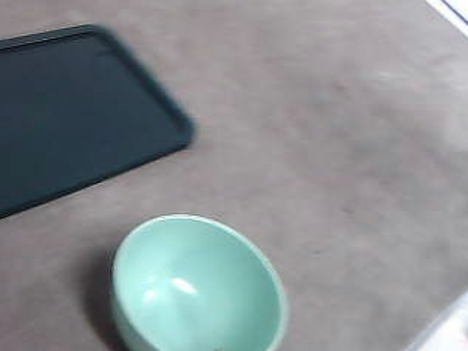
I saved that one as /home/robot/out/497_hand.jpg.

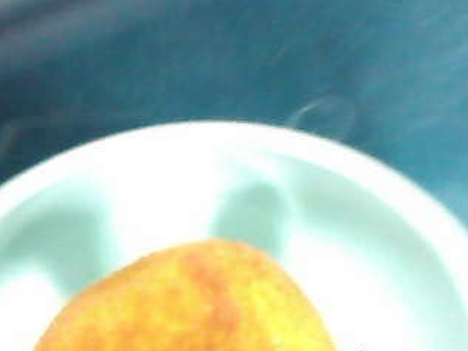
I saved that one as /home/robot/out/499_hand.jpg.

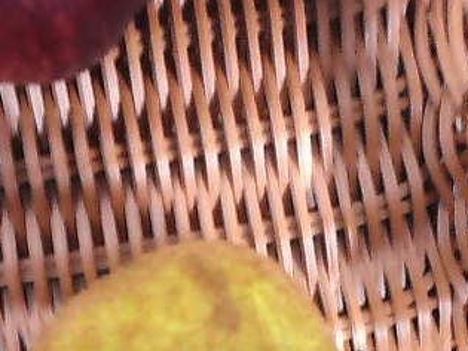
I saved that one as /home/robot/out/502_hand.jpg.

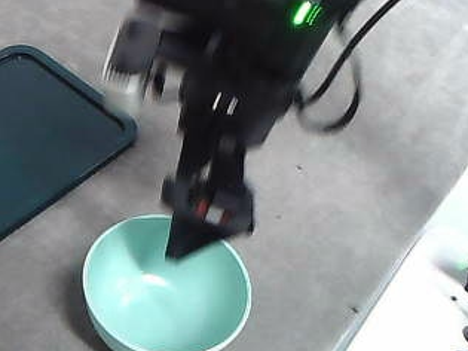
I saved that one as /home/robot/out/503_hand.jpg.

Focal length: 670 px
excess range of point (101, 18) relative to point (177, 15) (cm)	35.6
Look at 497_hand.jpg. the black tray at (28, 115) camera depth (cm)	55.0
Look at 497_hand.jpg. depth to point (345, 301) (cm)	56.6
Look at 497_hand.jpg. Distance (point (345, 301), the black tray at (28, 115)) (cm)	30.4
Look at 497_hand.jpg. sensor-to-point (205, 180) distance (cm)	59.3
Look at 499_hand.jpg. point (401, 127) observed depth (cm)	18.0
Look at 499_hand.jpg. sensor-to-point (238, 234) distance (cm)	17.6
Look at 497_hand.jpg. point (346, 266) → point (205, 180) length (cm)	14.5
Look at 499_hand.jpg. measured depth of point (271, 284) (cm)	11.6
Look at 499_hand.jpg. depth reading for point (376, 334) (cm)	18.1
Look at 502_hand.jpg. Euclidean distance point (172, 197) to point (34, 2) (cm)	5.9
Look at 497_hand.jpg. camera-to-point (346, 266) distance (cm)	59.4
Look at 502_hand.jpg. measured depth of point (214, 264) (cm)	10.7
